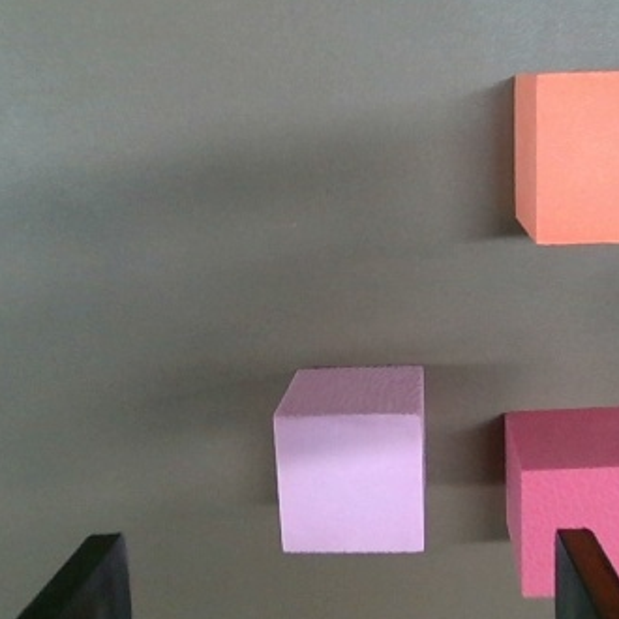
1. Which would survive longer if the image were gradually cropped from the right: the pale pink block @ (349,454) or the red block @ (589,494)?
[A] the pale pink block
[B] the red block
A
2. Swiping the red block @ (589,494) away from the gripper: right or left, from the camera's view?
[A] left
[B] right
B
